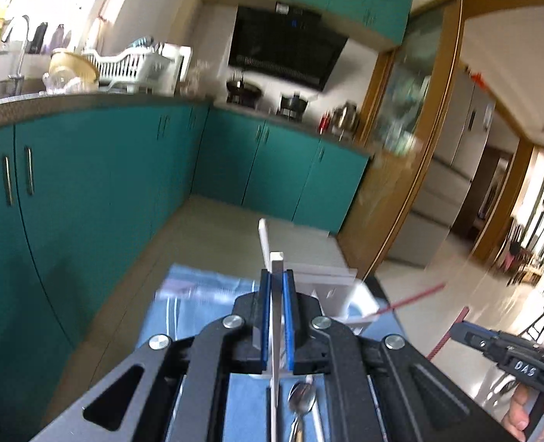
Input: depth check: the spot at (124,108) beyond the spot at (283,223)? (Y/N)
Output: N
Input: Where in the image can you see a white chopstick? Don't guess: give N/A if it isn't shown.
Output: (276,280)
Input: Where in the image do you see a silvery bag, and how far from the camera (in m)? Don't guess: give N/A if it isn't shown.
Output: N/A
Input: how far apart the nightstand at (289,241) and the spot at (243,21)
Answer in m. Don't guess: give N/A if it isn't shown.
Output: N/A
Input: what depth is the spot at (432,283) at
Answer in m.
Output: 1.78 metres
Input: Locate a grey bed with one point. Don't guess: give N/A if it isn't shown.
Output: N/A
